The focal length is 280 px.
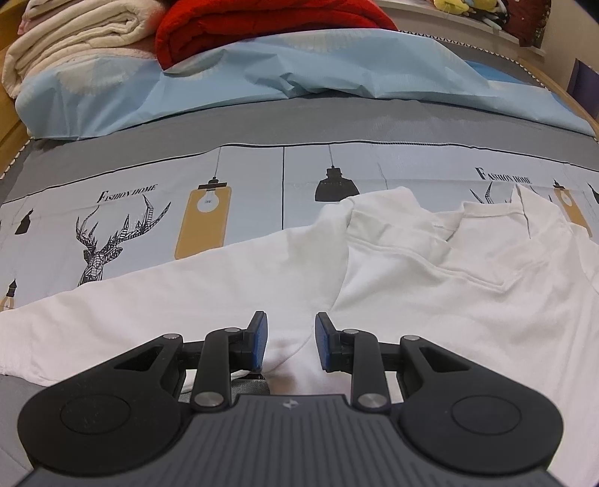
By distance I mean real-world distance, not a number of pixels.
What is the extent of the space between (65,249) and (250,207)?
11.92 inches

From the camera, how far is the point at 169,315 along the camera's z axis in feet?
0.865

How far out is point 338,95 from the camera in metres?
0.480

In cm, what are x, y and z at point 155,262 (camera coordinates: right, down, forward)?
(-16.1, 1.2, 30.0)

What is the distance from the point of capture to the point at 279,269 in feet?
0.936

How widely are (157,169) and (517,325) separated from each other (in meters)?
0.534

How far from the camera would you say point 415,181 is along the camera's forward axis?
341 mm

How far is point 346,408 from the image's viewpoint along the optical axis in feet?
0.190

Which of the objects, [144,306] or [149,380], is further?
[144,306]

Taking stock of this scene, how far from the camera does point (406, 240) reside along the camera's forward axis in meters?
0.283

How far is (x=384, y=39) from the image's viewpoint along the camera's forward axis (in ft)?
1.374

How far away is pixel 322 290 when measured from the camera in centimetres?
27.0

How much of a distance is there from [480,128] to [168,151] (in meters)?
0.578

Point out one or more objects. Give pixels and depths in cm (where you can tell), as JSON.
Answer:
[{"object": "cream blanket", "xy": [71, 41]}, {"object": "red blanket", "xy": [270, 22], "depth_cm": 42.5}, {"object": "light blue duvet", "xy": [299, 71], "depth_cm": 45.0}, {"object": "white long-sleeved shirt", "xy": [430, 284], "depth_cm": 26.2}]

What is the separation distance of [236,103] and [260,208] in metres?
0.295

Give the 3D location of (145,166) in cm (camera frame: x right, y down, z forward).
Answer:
(-24.7, -14.1, 40.4)

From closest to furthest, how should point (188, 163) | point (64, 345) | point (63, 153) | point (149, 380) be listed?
1. point (149, 380)
2. point (64, 345)
3. point (188, 163)
4. point (63, 153)

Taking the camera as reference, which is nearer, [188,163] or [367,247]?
[367,247]
